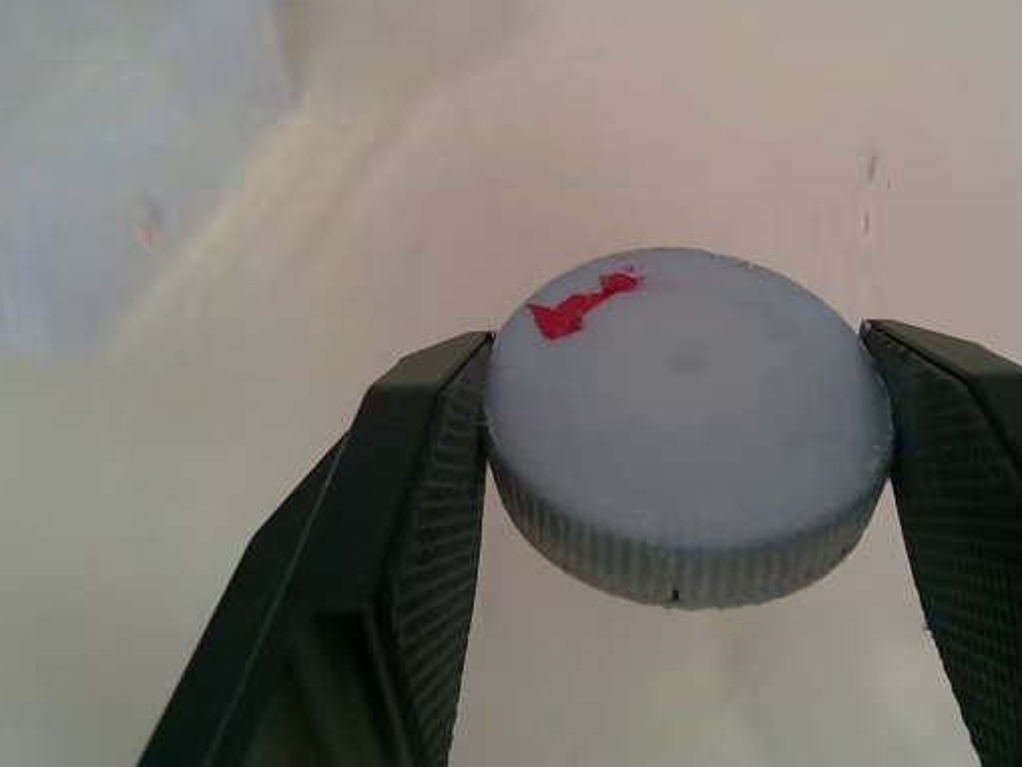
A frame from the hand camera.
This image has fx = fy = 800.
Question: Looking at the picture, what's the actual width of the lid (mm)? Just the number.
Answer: 45

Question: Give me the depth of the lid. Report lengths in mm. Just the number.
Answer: 87

